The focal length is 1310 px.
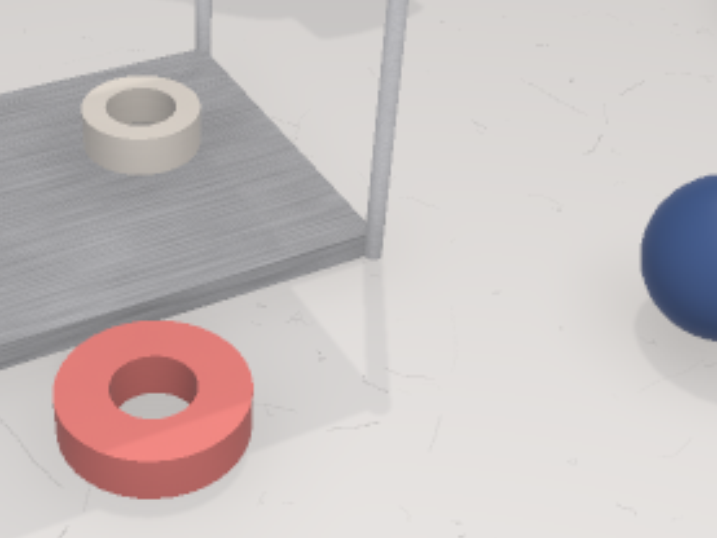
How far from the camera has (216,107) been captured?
0.625 metres

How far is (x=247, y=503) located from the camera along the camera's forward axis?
1.490ft

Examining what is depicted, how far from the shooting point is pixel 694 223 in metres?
0.503

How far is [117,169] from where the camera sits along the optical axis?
577mm

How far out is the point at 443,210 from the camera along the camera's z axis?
595 millimetres

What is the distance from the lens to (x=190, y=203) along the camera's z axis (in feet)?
1.853

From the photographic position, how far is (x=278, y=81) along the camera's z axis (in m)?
0.671
